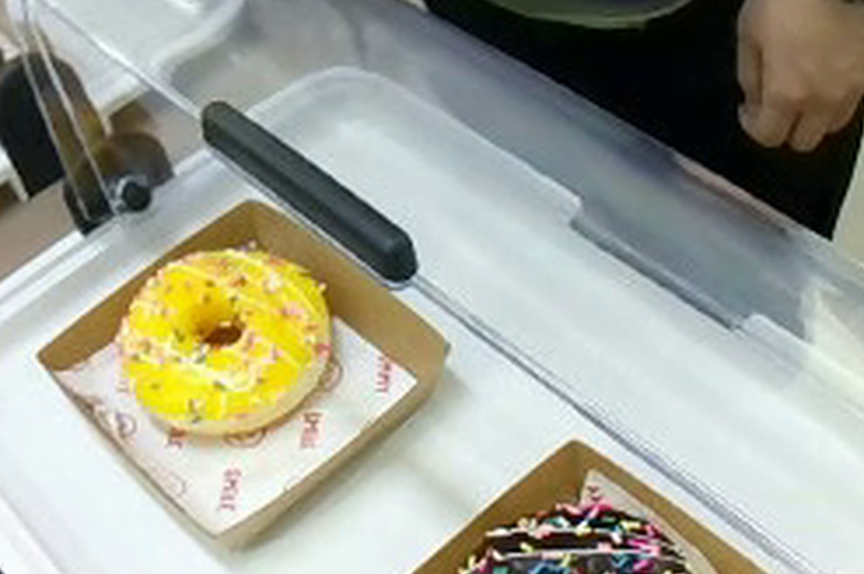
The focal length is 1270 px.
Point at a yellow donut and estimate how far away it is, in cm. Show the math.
Pixel: (229, 334)
Endpoints: (120, 343), (330, 343)
Size in the image = 330 − 120 = 210 px
Actual size ≈ 9.3 cm
Depth = focal length × actual size ÷ size in the image = 1270 × 9.3 ÷ 210 = 56.2 cm
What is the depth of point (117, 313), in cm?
58.3
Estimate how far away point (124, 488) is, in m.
0.538
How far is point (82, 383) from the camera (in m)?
0.575
